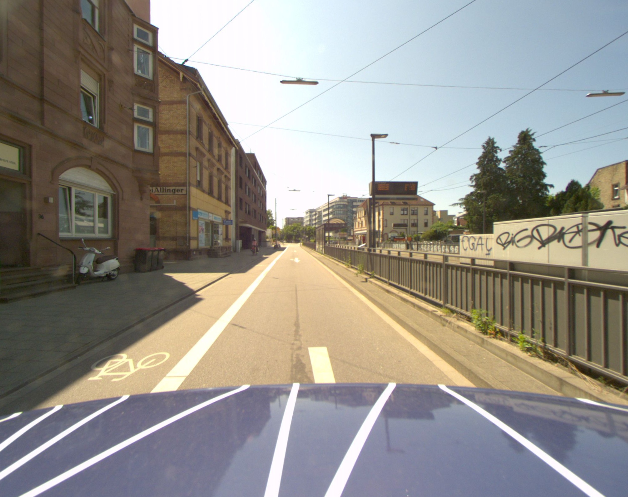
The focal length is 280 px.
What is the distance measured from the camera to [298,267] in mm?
16175

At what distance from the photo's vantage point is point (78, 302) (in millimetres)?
6748

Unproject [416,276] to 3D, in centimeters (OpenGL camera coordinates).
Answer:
(205, -56, -597)

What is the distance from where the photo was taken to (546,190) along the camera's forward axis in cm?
3961

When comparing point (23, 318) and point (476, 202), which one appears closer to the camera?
point (23, 318)

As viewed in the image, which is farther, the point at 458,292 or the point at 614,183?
the point at 614,183

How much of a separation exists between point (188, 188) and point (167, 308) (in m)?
14.7

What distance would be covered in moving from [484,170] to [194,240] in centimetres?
4117

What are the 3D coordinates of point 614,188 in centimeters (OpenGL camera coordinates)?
(4324, 866, -4385)

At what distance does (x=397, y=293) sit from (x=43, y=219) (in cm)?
1001

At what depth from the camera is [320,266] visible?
1660 cm

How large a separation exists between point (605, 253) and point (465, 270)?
198 centimetres

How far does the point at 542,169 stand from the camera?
39398 mm

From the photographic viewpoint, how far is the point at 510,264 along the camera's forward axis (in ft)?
11.3

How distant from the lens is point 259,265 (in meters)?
18.1

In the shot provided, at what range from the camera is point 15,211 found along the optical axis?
711 centimetres

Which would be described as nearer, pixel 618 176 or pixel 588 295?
pixel 588 295

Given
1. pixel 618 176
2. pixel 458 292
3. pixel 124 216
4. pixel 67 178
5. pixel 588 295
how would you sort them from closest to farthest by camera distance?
pixel 588 295 < pixel 458 292 < pixel 67 178 < pixel 124 216 < pixel 618 176

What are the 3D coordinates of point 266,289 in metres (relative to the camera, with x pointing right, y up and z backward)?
(-1.62, -1.35, -9.42)

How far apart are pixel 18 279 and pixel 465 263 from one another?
1012cm

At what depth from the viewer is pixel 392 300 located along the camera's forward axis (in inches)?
264

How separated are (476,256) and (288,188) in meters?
37.3

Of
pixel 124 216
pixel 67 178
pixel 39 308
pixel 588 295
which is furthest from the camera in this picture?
pixel 124 216
